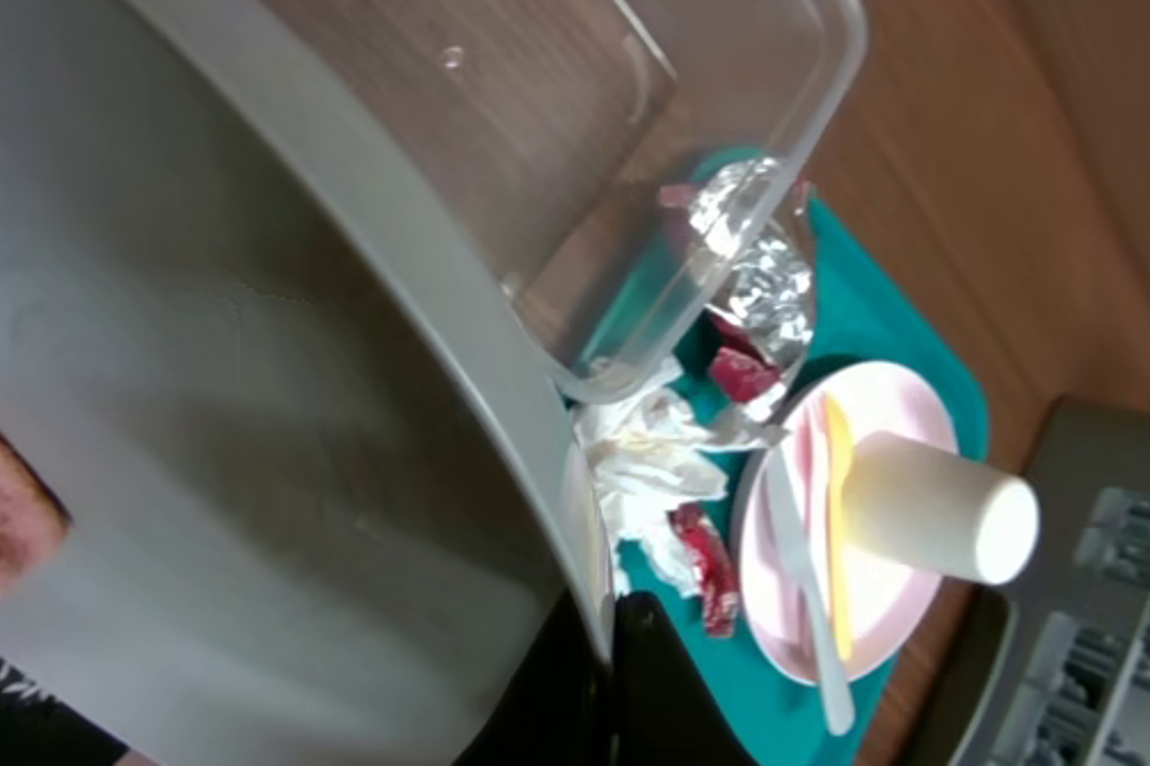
the white cup @ x=938, y=513 width, estimated:
6.4 cm
the teal tray @ x=872, y=328 to the white cup @ x=938, y=513 dist:
11.3 cm
